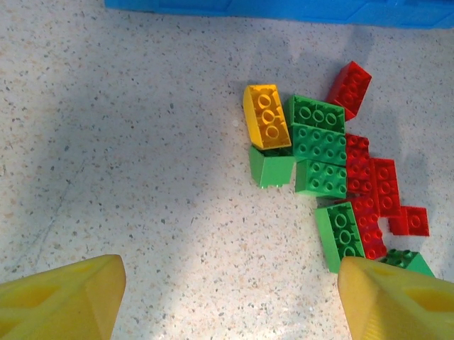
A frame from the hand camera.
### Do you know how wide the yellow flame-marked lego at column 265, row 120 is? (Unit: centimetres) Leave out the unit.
3.7

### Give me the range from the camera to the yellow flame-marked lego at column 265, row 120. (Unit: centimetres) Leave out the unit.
26.6

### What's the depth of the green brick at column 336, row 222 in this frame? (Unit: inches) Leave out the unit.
10.4

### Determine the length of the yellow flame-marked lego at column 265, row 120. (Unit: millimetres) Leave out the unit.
63

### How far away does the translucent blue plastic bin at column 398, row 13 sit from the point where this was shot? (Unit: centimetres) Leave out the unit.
32.8

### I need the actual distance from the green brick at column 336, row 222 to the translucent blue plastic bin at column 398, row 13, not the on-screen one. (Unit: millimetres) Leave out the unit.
267

